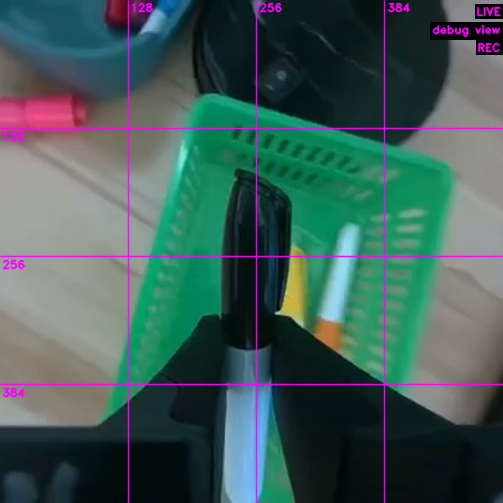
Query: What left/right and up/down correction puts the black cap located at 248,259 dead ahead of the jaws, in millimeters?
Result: 2 mm to the left and 22 mm up to line up with the black cap located at 248,259.
